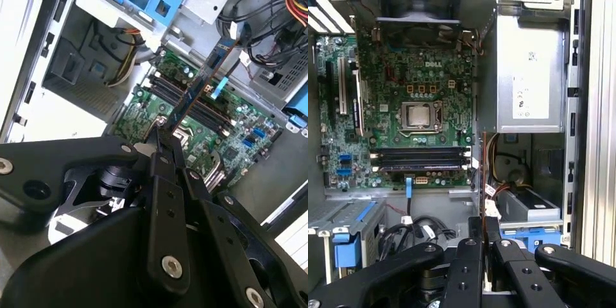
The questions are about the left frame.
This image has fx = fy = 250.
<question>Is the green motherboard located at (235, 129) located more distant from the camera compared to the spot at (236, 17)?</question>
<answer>yes</answer>
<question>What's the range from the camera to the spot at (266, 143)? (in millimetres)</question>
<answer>437 millimetres</answer>
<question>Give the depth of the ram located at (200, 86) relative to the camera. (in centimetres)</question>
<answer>16.0 centimetres</answer>
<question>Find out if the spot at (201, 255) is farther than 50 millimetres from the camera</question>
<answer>yes</answer>
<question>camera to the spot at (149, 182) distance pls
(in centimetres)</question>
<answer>9.8 centimetres</answer>
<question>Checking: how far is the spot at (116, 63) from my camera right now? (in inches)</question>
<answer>16.0 inches</answer>
